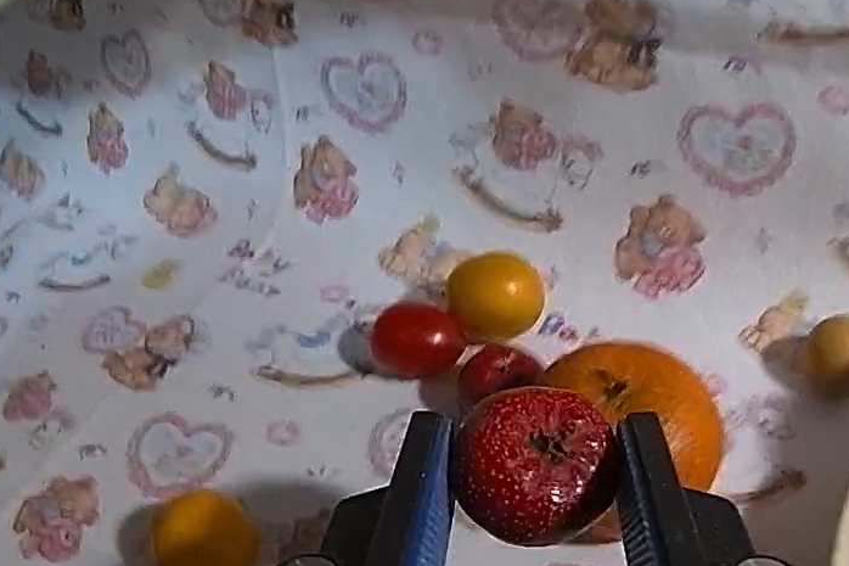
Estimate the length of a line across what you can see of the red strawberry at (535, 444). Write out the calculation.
True size ≈ 2.5 cm
Edge pixels: (535, 386), (535, 543)
Size in the image = 543 − 386 = 157 px
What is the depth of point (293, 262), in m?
0.275
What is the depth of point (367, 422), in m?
0.211
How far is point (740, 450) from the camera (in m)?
0.196
